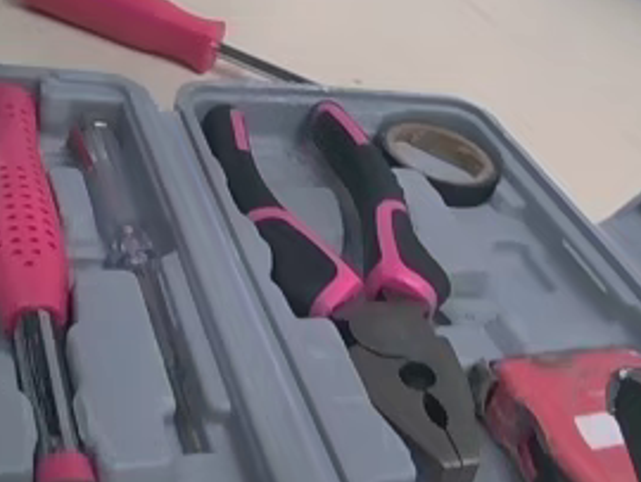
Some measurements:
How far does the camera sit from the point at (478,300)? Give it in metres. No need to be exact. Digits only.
0.27
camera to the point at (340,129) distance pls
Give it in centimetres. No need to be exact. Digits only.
31
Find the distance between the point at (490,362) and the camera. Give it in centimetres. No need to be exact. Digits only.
25
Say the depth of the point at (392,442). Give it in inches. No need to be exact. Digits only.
8
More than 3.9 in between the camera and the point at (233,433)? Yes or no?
Yes
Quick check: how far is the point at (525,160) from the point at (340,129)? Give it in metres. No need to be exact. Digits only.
0.07
